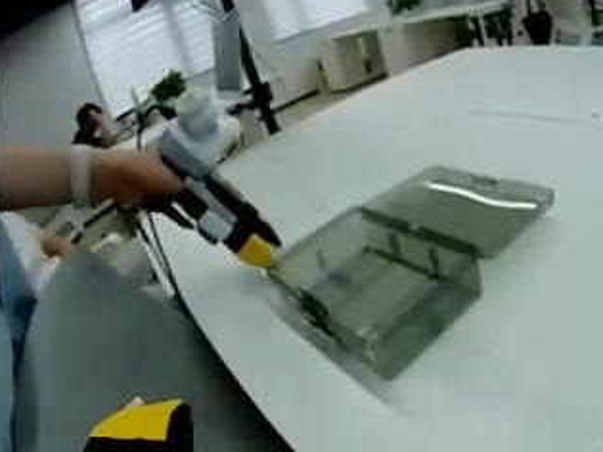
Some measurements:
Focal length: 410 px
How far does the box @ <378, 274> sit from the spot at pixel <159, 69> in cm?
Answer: 503
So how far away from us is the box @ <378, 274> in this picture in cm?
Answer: 38
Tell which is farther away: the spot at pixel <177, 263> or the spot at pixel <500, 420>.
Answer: spot at pixel <177, 263>
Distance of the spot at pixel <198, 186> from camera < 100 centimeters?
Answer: Yes
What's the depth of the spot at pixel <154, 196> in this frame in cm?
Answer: 40
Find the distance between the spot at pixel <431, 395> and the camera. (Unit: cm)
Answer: 24
